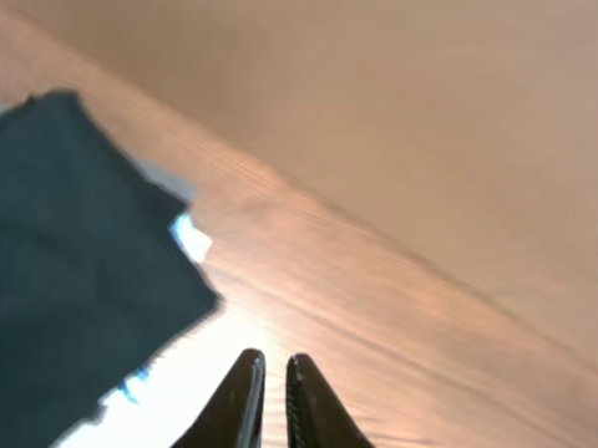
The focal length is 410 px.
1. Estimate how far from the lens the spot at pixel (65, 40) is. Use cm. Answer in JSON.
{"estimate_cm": 45.8}
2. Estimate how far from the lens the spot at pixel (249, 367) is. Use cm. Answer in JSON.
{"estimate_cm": 8.0}
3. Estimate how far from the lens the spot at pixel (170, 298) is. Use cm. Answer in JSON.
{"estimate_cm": 31.1}
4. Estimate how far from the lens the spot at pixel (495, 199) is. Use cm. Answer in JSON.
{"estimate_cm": 48.7}
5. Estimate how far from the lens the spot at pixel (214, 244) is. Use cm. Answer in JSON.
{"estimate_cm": 48.6}
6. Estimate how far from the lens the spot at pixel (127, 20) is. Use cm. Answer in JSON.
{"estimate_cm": 40.8}
